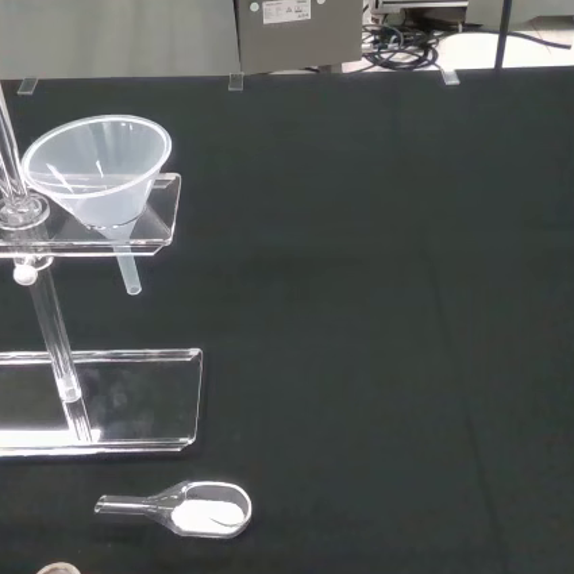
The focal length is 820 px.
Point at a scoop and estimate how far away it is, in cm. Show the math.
Location: (204, 509)
Edges: (98, 502), (251, 512)
Size in the image = √((251 − 98)² + (512 − 502)²) = 153 px
True size ≈ 10.7 cm
Depth = focal length × true size / size in the image = 820 × 10.7 / 153 = 57.3 cm
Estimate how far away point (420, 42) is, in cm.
233.3
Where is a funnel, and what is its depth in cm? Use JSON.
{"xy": [96, 165], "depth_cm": 52.9}
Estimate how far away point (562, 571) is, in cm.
53.6
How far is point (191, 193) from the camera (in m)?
0.857
